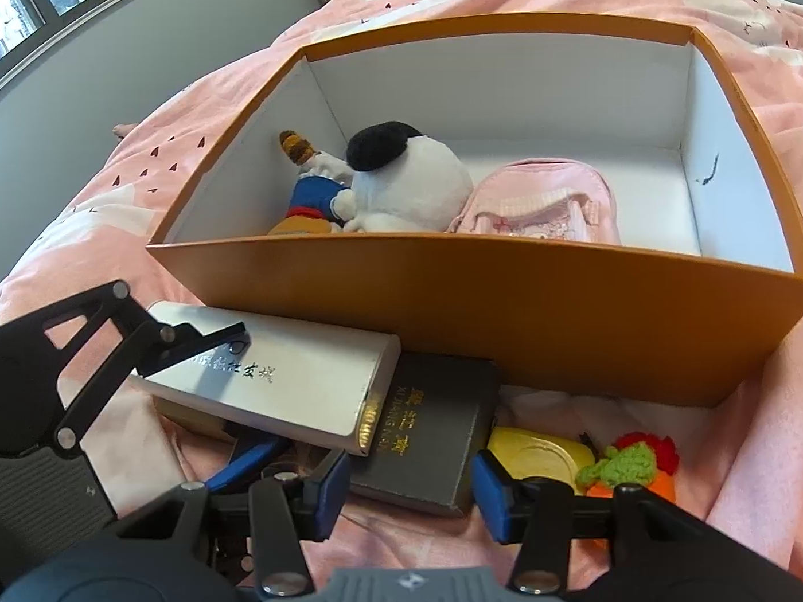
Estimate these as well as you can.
Which way the dark book moves to reach the white case at column 312, row 383, left or right in the image: left.
To reach the white case at column 312, row 383, the pink pouch would have to move horizontally in the image, toward the left.
The white case at column 312, row 383 is the target; the vertical direction the pink pouch needs to travel in the image is down.
The vertical direction in the picture that takes the dark book to the pink pouch is up.
